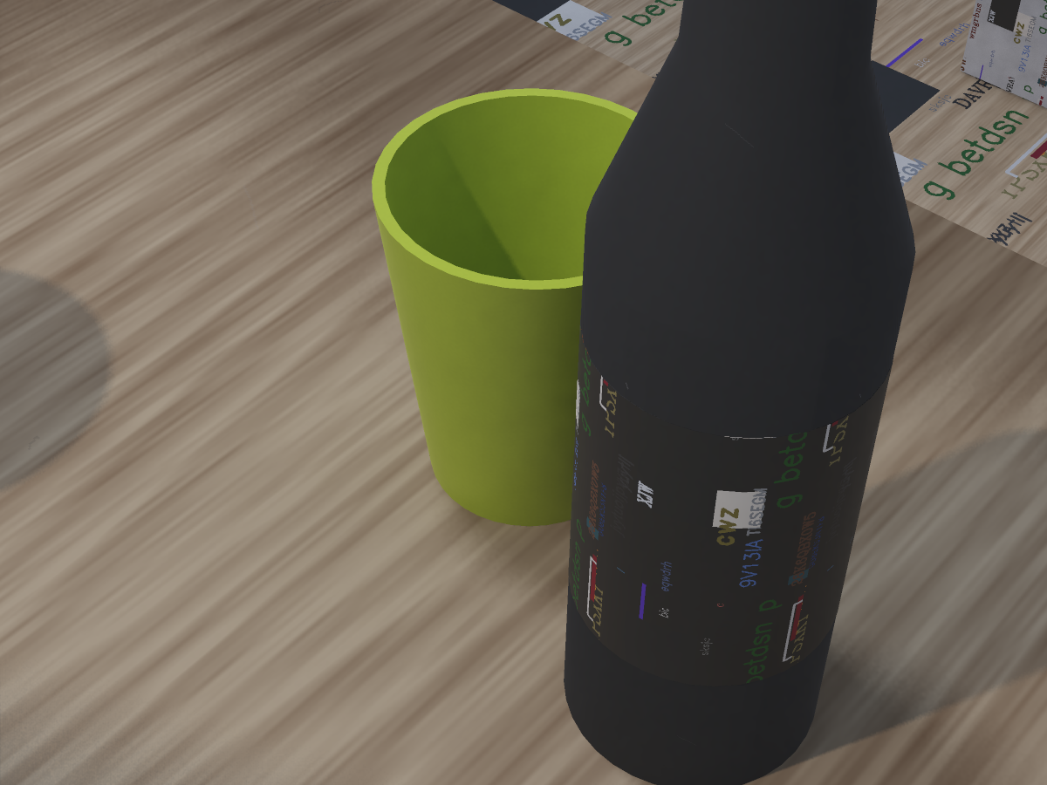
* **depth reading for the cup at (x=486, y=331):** 15.5 inches
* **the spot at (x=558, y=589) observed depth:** 17.2 inches
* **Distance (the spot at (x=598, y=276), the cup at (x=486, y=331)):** 3.3 inches
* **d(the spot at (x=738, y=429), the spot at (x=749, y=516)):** 0.9 inches
